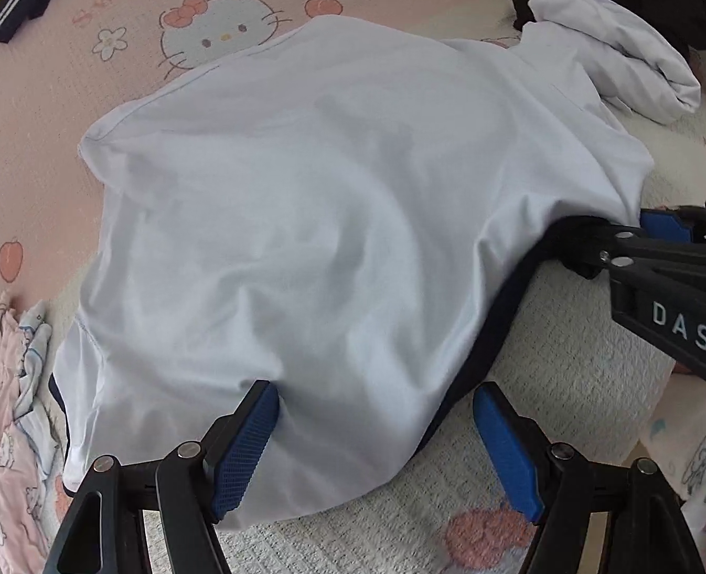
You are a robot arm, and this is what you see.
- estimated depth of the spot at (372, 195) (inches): 6.2
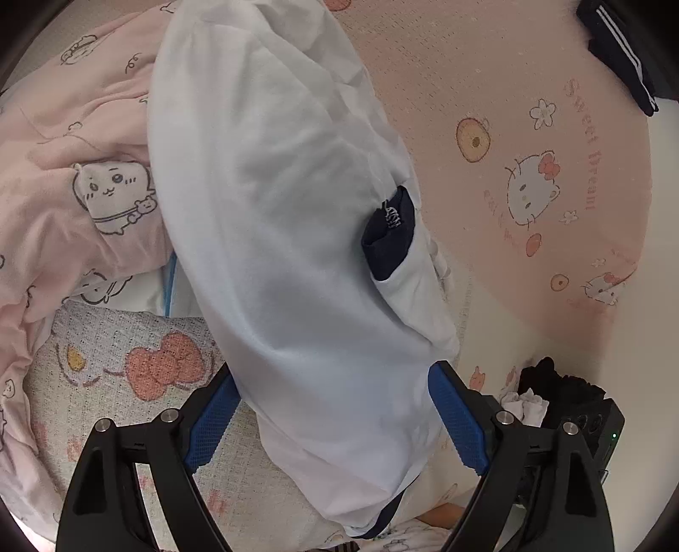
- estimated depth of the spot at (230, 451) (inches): 5.6
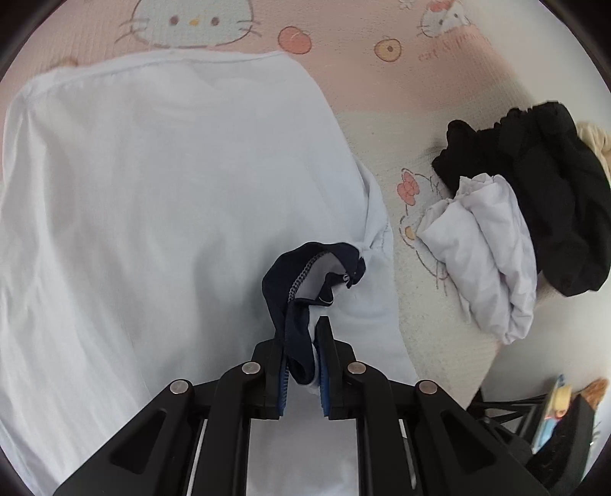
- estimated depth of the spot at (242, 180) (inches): 5.9
